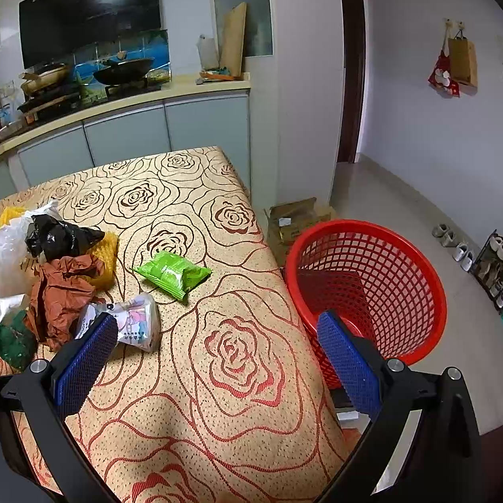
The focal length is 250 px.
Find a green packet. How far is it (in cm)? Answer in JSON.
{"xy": [174, 274], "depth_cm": 21.7}
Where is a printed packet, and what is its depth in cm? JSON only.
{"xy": [136, 323], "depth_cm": 17.3}
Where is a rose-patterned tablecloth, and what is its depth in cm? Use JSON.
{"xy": [240, 343], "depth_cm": 18.6}
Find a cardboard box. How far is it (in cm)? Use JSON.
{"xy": [296, 220], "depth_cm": 104.8}
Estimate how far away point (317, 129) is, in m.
0.861
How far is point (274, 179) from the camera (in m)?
1.005
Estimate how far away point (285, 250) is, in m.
1.041
